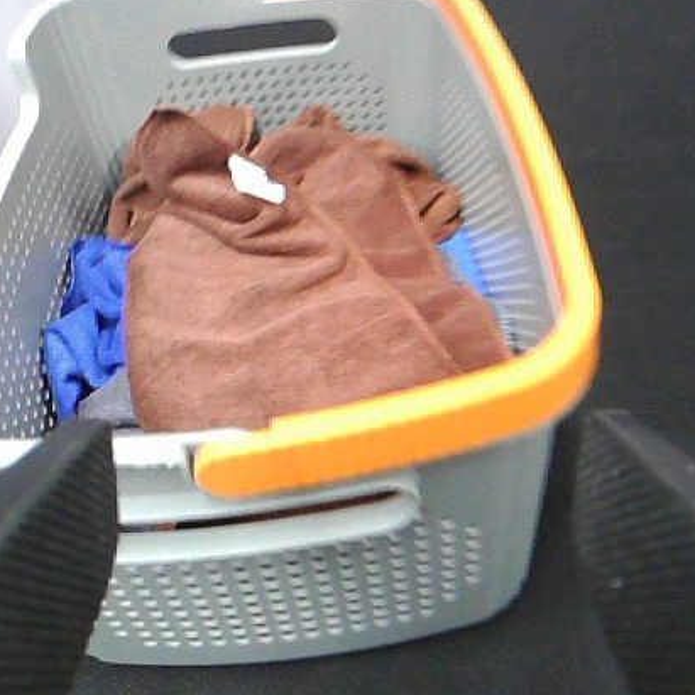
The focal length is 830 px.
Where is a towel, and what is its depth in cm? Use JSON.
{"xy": [296, 284], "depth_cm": 46.1}
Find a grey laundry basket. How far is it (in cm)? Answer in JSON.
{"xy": [482, 124], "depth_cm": 44.1}
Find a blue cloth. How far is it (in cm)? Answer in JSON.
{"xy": [85, 318], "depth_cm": 46.6}
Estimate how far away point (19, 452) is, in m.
0.265
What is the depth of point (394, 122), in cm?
59.7
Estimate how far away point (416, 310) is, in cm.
42.1
